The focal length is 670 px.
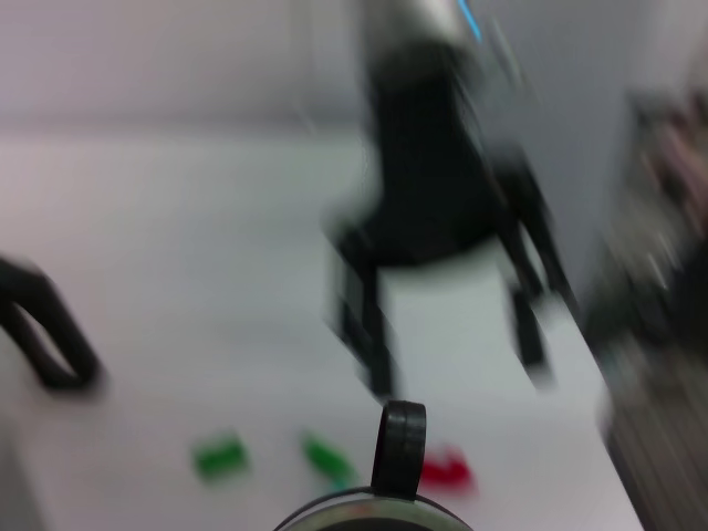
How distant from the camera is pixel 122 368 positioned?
0.533 metres

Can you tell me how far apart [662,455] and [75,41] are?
1.572 meters

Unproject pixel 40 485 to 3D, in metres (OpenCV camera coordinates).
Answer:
(-0.200, 0.141, 0.445)

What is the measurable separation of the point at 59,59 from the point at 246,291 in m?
0.352

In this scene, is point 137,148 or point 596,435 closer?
point 596,435

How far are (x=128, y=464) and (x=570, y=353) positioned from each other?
361mm

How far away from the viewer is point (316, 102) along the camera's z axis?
79.3 centimetres

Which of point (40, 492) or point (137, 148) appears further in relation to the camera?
point (137, 148)

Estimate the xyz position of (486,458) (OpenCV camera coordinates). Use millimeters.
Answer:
(98, 133, 478)

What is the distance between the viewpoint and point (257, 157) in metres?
0.832

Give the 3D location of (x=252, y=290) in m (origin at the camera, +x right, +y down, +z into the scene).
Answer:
(-0.087, 0.019, 0.621)

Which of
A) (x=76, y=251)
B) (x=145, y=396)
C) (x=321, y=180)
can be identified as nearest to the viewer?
(x=145, y=396)

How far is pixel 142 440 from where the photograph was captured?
47.7 centimetres

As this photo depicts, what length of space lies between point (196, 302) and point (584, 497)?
0.351 m

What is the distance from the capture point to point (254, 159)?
827 millimetres

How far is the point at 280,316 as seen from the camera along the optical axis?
592 mm

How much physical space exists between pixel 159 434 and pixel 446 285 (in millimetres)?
297

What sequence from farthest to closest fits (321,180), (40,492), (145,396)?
(321,180), (145,396), (40,492)

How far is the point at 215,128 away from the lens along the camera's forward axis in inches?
32.29

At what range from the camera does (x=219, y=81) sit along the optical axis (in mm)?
765

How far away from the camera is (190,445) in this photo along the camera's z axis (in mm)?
476

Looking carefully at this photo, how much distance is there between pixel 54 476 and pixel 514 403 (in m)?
0.333

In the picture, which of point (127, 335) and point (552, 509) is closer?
point (552, 509)
